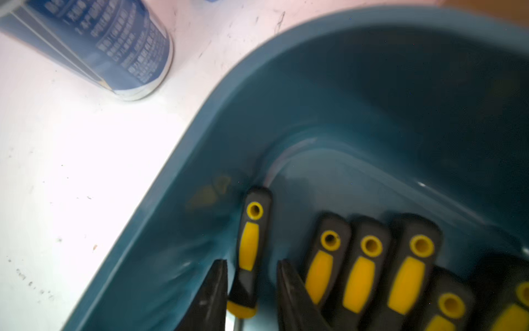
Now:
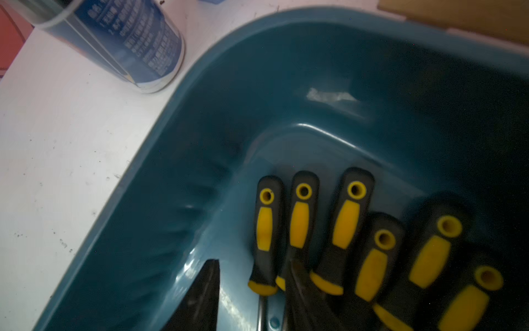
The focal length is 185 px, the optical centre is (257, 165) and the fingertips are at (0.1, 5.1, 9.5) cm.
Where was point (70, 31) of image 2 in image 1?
[21, 27]
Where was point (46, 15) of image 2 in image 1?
out of view
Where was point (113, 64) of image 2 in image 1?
[82, 68]
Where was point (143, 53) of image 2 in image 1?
[122, 57]
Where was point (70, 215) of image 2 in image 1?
[30, 241]
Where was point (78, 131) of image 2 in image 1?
[40, 140]
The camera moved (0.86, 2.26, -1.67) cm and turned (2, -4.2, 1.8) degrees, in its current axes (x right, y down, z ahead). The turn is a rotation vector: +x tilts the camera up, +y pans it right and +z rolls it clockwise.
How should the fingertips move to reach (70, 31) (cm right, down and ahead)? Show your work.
Same point in image 1: (21, 27)
Lens distortion: small, but non-square pixels can throw off triangulation
Estimated depth ≈ 11.1 cm
Right of the camera ≈ -11.2 cm
Down from the camera ≈ -7.5 cm
Offset = (right, down, depth) - fingertips = (-11.2, -7.5, 11.1) - (0.1, 5.1, 9.5) = (-11.3, -12.6, 1.6) cm
Would the fingertips close on that exact spot? no
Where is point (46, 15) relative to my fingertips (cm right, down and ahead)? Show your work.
Same point in image 1: out of view, so can't triangulate
Estimated depth ≈ 10.2 cm
Right of the camera ≈ -11.6 cm
Down from the camera ≈ -7.7 cm
Offset = (right, down, depth) - fingertips = (-11.6, -7.7, 10.2) - (0.1, 5.1, 9.5) = (-11.7, -12.8, 0.7) cm
Would the fingertips close on that exact spot? no
